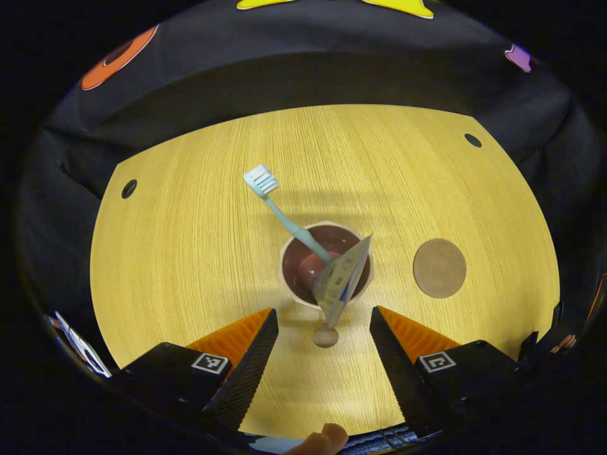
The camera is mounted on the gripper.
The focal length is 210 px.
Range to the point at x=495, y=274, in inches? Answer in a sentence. The camera is separated from the point at x=495, y=274 by 9.5 in.
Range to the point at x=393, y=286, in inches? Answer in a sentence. The camera is separated from the point at x=393, y=286 by 9.8 in.
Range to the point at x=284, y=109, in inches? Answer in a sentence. The camera is separated from the point at x=284, y=109 by 15.4 in.
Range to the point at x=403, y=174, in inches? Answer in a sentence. The camera is separated from the point at x=403, y=174 by 12.5 in.
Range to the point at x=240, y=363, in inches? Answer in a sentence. The camera is separated from the point at x=240, y=363 by 3.1 in.
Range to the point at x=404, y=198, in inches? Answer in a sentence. The camera is separated from the point at x=404, y=198 by 11.8 in.
